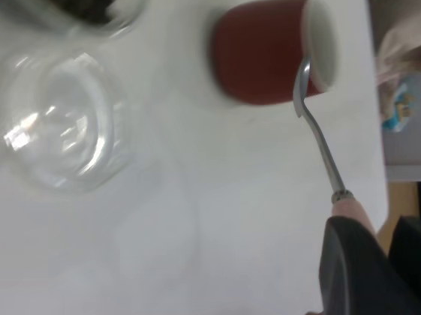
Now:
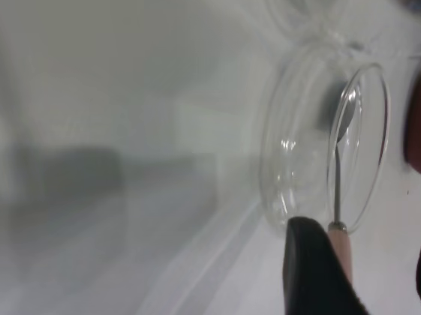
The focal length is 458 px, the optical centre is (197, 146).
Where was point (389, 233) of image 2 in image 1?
[240, 161]
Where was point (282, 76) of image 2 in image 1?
[4, 93]
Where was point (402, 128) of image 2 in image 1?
[213, 73]
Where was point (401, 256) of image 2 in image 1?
[269, 174]
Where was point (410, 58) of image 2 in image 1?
[196, 14]
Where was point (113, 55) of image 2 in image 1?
out of view
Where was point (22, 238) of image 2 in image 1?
out of view
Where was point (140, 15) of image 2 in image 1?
out of view
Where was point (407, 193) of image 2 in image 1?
[252, 121]
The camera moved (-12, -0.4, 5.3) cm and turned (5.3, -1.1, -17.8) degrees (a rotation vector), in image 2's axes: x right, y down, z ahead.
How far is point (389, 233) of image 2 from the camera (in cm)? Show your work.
Match in image 1: (240, 161)
Lens distortion: small
Corrected for the turn = (240, 161) rotated by (-5.3, 1.1, 17.8) degrees = (236, 217)
Parallax in x = 236 - 389 = -153 px
Pixels from centre = 236 - 197 = 39 px
Depth = (focal length * move right - pixels from centre * move ahead) / parallax = (458 * (-12) - 39 * 5.3) / (-153) = (-5496 - 206.7) / (-153) = -5702.7 / (-153) = 37.3 cm
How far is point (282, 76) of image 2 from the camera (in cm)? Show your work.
Match in image 1: (4, 93)
Lens distortion: small
Corrected for the turn = (4, 93) rotated by (-5.3, 1.1, 17.8) degrees = (35, 81)
Parallax in x = 35 - 282 = -247 px
Pixels from centre = 35 - 197 = -162 px
Depth = (focal length * move right - pixels from centre * move ahead) / parallax = (458 * (-12) - (-162) * 5.3) / (-247) = (-5496 - (-858.6)) / (-247) = -4637.4 / (-247) = 18.8 cm
